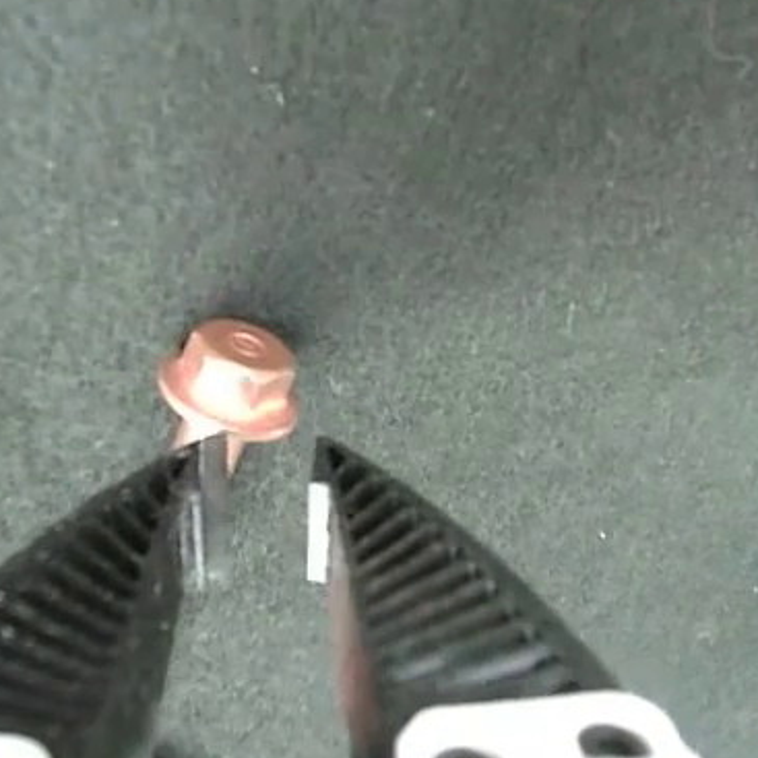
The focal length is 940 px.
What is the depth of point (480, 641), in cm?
8.7
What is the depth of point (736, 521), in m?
0.21
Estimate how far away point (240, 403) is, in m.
0.14
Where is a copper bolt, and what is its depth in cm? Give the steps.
Pixel: (228, 383)
Opposite edges: (160, 390), (296, 390)
Span in the image = 296 - 160 = 136 px
Physical span: about 2.0 cm
Depth = focal length * physical span / span in the image = 940 * 2.0 / 136 = 13.8 cm
